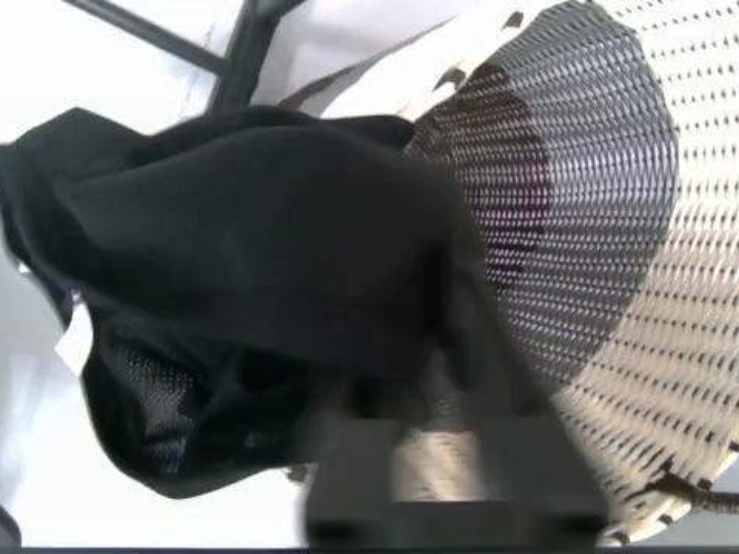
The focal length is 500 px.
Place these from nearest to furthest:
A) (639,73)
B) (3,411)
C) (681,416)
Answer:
(681,416) → (639,73) → (3,411)

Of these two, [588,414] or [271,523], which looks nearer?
[588,414]

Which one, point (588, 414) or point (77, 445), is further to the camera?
point (77, 445)

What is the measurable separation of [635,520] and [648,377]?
0.504ft

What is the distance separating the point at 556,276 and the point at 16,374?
0.605 meters

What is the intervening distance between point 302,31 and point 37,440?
21.90 inches

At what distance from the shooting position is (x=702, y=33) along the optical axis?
38.9cm

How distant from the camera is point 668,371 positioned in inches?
16.07

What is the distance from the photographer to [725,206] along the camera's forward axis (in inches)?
19.08

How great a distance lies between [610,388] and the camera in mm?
428

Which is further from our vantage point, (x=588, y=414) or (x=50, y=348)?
(x=50, y=348)

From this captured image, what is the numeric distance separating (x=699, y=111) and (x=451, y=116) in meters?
0.275

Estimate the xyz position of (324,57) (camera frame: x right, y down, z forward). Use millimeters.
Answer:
(-55, -269, 611)

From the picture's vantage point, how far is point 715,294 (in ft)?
1.443

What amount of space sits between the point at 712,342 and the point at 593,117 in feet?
0.870

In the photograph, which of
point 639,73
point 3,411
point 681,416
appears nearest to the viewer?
point 681,416

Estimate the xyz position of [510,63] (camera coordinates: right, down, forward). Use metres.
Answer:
(0.149, -0.226, 0.523)

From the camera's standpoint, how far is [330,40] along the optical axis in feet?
2.006

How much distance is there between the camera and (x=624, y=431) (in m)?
0.379

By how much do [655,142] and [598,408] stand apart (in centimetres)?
29.6

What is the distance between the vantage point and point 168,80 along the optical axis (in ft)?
1.771

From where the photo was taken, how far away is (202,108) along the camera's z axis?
1.851 ft

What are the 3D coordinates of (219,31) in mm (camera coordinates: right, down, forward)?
(-166, -273, 555)
